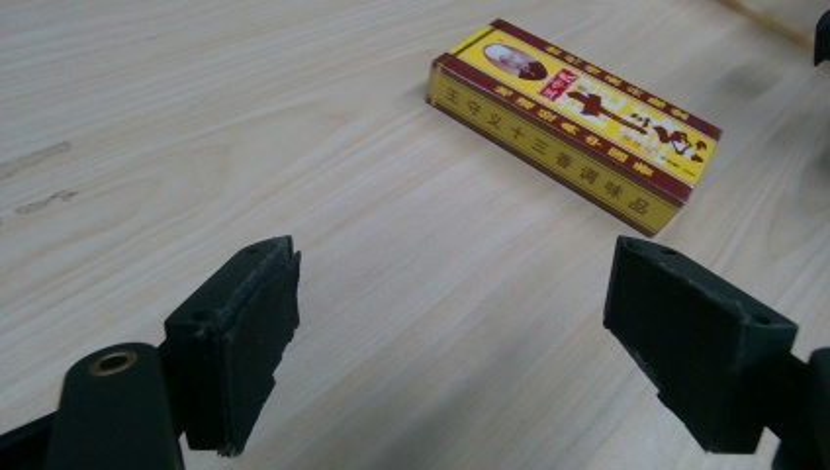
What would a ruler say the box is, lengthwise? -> ~11.8 cm
